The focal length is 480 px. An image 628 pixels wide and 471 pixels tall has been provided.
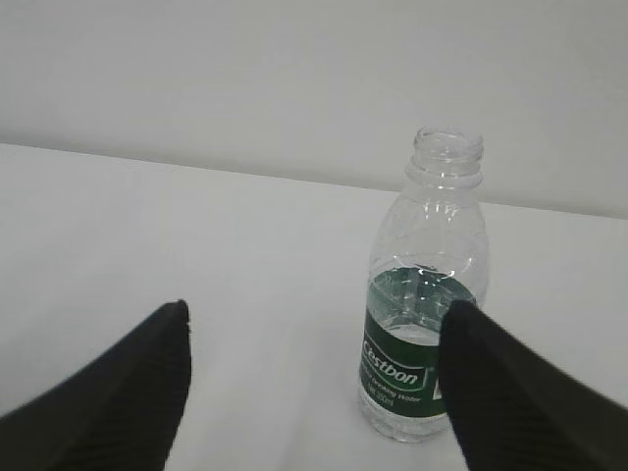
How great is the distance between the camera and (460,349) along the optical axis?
10.4cm

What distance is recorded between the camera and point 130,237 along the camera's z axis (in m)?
0.445

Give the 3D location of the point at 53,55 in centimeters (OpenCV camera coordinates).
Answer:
(-29.2, -17.9, 54.0)

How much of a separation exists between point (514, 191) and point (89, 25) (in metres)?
0.478

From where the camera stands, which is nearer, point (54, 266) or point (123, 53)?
point (54, 266)

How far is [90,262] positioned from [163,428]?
34.8 cm

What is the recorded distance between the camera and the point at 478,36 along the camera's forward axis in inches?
16.94

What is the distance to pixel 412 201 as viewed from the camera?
0.215 metres

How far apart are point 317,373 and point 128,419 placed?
0.775 ft

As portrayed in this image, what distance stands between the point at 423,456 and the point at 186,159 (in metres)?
0.435

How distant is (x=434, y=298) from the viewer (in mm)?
220

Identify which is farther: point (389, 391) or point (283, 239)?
point (283, 239)

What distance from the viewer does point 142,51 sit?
513 mm

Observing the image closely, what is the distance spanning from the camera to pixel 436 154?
20.0cm

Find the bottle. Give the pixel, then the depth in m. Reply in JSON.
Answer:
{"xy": [417, 325], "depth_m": 0.223}

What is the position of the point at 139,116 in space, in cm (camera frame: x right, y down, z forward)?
(-20.5, -11.7, 56.2)

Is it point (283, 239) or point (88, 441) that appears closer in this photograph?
point (88, 441)

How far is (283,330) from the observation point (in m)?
0.342
